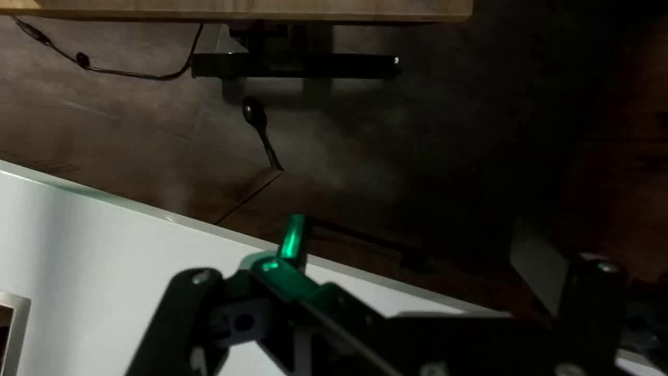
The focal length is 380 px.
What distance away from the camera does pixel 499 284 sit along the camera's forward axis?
0.707 metres

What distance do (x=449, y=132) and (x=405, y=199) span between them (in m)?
0.289

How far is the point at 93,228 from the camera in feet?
1.583

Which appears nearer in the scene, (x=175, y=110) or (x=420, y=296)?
(x=420, y=296)

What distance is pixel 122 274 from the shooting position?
1.610 feet

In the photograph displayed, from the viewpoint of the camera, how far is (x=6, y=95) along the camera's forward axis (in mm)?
1405

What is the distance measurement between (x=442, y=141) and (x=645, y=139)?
58.0cm

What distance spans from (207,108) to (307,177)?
441 mm

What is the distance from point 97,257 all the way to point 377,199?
3.457ft

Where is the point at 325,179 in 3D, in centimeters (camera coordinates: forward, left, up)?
(142.9, 4.3, 3.5)

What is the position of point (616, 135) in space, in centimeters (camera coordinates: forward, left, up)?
(116.1, -84.7, 16.3)

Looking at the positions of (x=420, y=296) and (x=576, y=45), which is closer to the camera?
(x=420, y=296)

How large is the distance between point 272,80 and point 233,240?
3.306 feet

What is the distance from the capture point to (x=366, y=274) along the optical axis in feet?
1.671

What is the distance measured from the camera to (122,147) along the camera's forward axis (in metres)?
1.421

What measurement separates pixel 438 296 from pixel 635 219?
29.15 inches

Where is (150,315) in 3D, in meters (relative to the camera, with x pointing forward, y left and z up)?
(0.499, 0.243, -0.165)

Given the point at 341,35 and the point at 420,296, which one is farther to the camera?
the point at 341,35

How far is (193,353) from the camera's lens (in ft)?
0.272

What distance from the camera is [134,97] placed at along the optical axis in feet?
4.585

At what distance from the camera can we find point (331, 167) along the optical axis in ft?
4.666
